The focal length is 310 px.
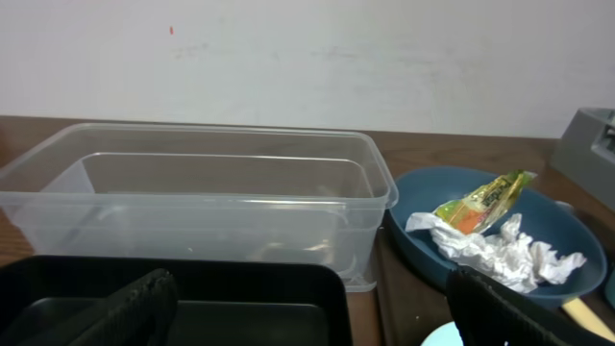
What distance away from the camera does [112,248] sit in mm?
268

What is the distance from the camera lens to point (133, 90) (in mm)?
575

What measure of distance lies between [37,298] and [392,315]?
0.989ft

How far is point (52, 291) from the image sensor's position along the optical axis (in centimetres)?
26.3

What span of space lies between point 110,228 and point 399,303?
0.255 m

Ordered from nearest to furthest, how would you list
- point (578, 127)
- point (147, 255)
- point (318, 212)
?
point (318, 212), point (147, 255), point (578, 127)

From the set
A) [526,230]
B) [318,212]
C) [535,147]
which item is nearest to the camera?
[318,212]

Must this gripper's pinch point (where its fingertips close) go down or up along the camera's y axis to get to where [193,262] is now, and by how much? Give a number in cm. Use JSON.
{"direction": "down", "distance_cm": 3.9}

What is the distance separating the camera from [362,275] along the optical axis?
0.305m

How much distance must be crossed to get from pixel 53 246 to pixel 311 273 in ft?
0.731

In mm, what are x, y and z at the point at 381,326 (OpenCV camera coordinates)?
(60, 129, 262)

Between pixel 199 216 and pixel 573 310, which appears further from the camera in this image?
pixel 573 310

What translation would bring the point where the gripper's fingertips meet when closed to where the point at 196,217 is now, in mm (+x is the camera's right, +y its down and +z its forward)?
(-89, 1, 152)

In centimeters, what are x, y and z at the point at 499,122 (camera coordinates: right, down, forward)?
(38.8, -10.5, 63.6)

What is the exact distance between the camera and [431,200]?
1.343ft

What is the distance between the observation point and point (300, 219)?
9.92 inches

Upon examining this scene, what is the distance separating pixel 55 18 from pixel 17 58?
0.349ft

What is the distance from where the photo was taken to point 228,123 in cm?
61.6

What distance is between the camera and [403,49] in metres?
0.555

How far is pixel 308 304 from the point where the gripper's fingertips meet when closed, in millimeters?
196

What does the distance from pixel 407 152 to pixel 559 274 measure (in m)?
0.304

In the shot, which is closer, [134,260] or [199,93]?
[134,260]

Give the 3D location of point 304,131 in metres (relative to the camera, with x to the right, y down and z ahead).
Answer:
(-0.007, -0.048, 0.351)

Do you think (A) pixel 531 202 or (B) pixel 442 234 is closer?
(B) pixel 442 234

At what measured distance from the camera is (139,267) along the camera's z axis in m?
0.252

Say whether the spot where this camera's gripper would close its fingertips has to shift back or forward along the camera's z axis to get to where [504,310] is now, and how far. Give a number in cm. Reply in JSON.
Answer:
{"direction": "back", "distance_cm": 2.7}

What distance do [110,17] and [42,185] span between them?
36.7 cm
